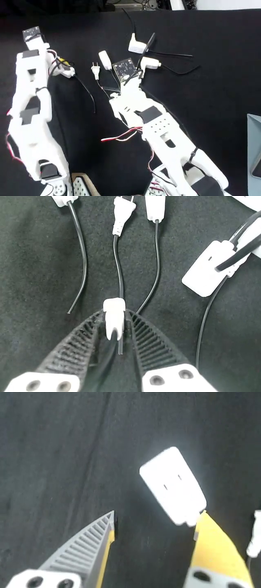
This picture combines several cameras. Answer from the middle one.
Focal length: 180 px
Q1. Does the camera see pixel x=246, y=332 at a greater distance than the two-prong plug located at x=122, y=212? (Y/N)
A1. N

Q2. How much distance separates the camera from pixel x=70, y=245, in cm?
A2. 21.4cm

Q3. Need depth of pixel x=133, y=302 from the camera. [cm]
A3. 19.3cm

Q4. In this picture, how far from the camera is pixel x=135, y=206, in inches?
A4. 8.2in

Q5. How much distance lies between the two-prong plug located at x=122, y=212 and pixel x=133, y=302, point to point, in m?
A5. 0.101m

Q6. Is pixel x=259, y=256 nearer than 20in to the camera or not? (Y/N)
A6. Y

